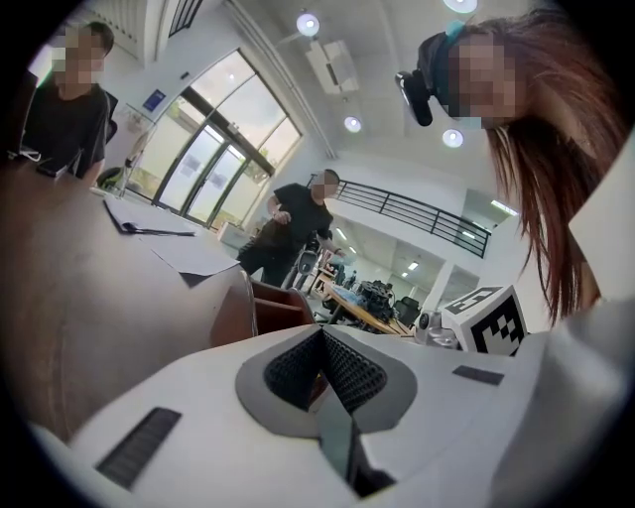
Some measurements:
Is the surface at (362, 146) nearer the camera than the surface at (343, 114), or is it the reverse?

surface at (343, 114)

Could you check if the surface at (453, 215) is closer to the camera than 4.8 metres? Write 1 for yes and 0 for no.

1

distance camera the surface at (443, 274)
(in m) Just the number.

2.72

